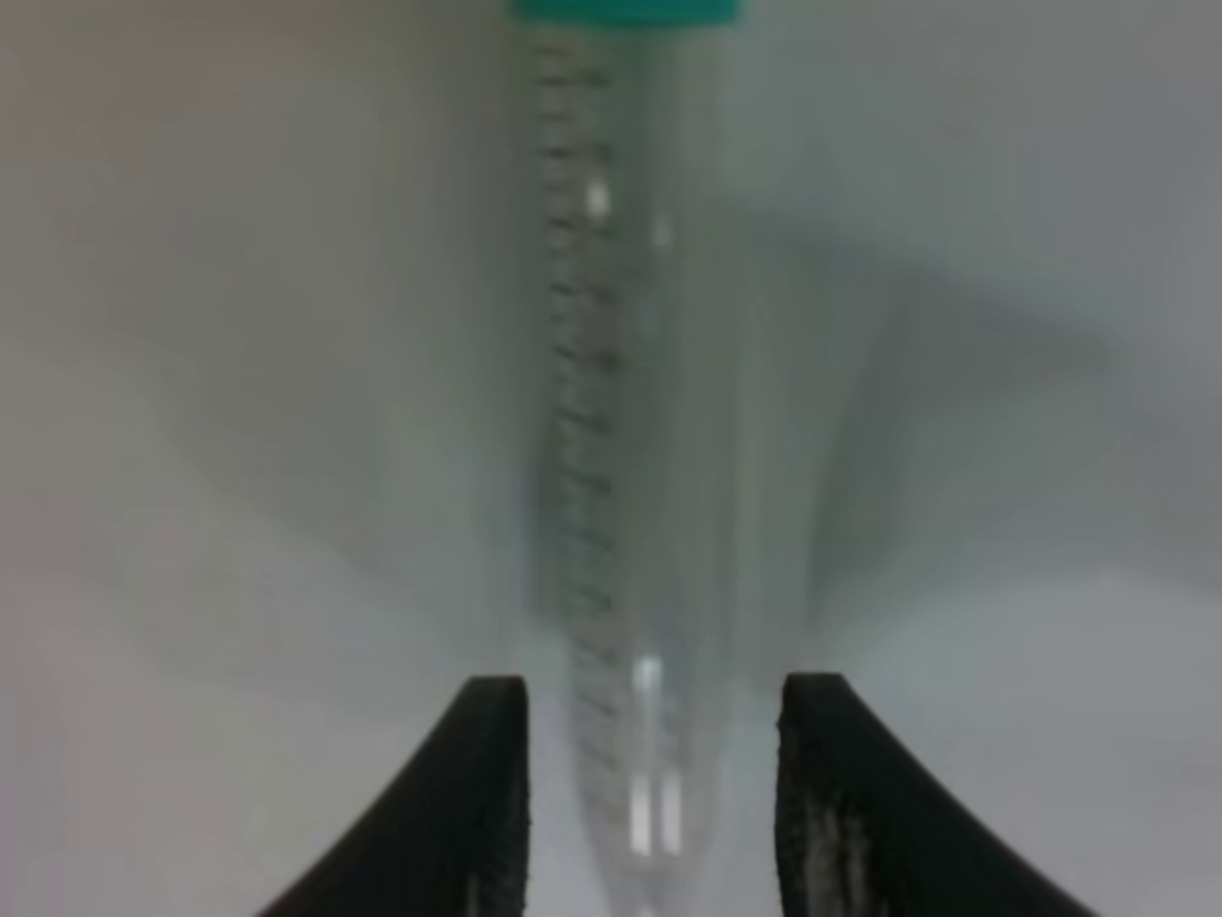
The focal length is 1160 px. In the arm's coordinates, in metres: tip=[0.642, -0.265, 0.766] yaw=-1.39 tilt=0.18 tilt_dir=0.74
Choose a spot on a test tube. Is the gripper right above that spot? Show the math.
Test tube: at (642, 384)
Where the gripper would land: (645, 677)
Error right in the picture ≈ -0.001 m
Error up in the picture ≈ 0.035 m
Picture right, in the arm's axes = (cos(yaw), sin(yaw)) = (cos(-1.39), sin(-1.39)) = (0.180, -0.984)
Picture up, in the arm's axes = (-sin(yaw), cos(yaw)) = (0.984, 0.180)
Move = error right × picture right + error up × picture up = -0.001 × (0.180, -0.984) + 0.035 × (0.984, 0.180) = (0.034, 0.007) m
New position = tip + move = (0.642, -0.265) + (0.034, 0.007) = (0.676, -0.258) m
Distance to move = √(0.034² + 0.007²) = 0.035 m
Lined up (within 0.02 m)? 0.035 ≥ 0.02, so no
